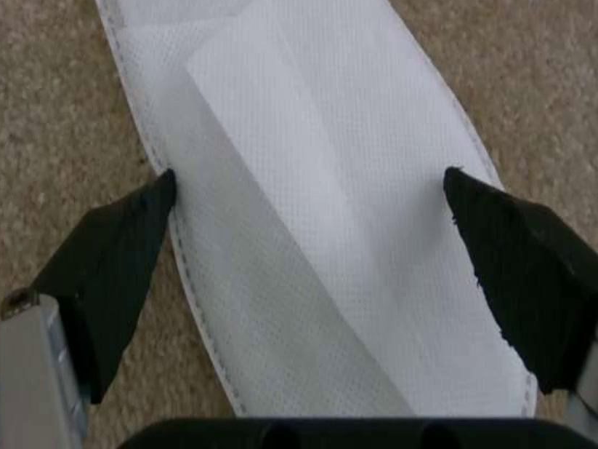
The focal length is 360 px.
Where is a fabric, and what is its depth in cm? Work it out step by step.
Location: (309, 129)
Opposite edges: (175, 209), (466, 119)
Size in pixels = sqrt((466 - 175)^2 + (209 - 119)^2) = 305 px
Physical size ≈ 11.7 cm
Distance from the camera = focal length * physical size / size in pixels = 360 * 11.7 / 305 = 13.8 cm
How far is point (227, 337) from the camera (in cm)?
12.2
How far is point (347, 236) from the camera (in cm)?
13.1
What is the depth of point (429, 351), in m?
0.130
